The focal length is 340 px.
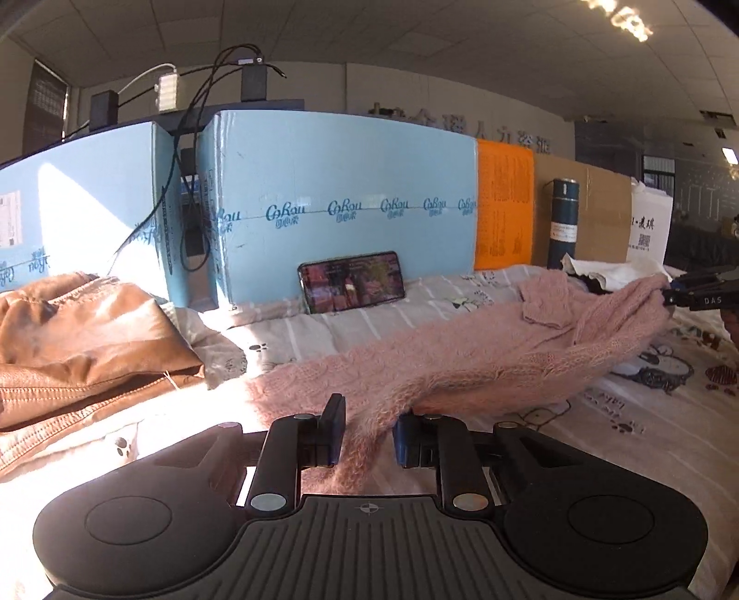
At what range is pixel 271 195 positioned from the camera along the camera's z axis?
0.395 m

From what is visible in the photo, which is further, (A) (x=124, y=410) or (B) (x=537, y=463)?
(A) (x=124, y=410)

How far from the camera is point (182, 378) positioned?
23.5 cm

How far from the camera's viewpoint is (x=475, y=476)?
0.070 m

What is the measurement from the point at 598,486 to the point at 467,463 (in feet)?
0.107

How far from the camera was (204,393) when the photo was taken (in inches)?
10.06

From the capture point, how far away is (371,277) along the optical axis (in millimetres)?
493

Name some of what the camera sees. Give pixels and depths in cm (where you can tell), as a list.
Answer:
- brown leather jacket (78, 333): 23.2 cm
- pink knitted sweater (485, 355)
- phone (350, 281): 47.4 cm

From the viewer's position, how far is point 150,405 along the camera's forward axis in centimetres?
21.8

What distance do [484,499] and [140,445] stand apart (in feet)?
0.764

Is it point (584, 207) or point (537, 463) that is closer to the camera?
point (537, 463)

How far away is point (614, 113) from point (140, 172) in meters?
6.186

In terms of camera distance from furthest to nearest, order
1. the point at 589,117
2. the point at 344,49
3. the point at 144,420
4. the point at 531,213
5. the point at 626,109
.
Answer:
the point at 589,117 → the point at 626,109 → the point at 344,49 → the point at 531,213 → the point at 144,420

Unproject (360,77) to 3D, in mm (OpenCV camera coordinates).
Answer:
(-133, -2984, 3534)

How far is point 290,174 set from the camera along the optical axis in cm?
40.0

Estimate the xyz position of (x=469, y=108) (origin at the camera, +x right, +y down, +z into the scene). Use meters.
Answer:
(1.408, -3.004, 4.140)

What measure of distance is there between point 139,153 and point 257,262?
0.208m

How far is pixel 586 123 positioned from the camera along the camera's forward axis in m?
4.667
